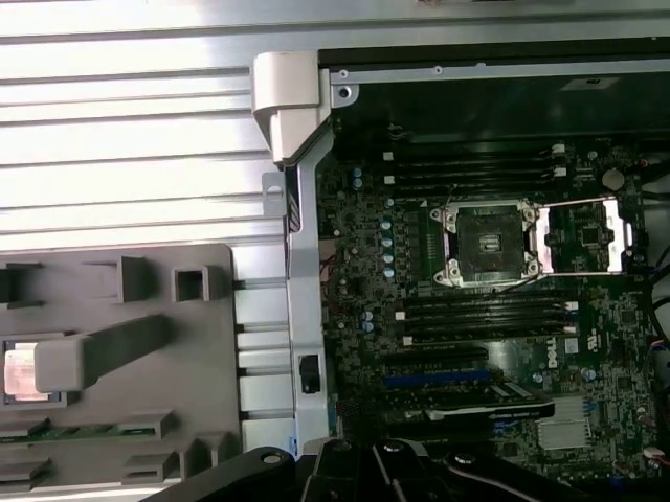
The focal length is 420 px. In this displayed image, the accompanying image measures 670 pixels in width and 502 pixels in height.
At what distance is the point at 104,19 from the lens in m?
0.385

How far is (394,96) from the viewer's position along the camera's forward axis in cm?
24.1

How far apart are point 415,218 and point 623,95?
167 millimetres

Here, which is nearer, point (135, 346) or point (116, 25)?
point (135, 346)

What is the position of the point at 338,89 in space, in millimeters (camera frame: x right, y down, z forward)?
(3, -87, 217)

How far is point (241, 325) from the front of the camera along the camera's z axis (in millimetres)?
380

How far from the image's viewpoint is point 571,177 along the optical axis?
1.210ft

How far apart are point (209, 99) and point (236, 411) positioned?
0.287 meters

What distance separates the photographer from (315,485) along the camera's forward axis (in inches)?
3.48

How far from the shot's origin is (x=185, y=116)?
38.4 cm

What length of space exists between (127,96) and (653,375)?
0.543 m

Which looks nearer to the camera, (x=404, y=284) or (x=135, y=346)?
(x=135, y=346)

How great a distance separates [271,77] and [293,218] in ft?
0.242

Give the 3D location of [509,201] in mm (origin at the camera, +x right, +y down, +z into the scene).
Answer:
(155, -47, 364)

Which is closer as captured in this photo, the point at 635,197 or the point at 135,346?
the point at 135,346

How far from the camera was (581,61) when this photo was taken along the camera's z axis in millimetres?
217

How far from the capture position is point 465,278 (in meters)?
0.363

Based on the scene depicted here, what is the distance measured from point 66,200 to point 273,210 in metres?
0.263

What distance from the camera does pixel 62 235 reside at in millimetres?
379

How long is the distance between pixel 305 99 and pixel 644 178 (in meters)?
0.344

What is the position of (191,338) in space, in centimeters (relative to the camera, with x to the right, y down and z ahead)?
(-12.7, 7.5, 37.3)
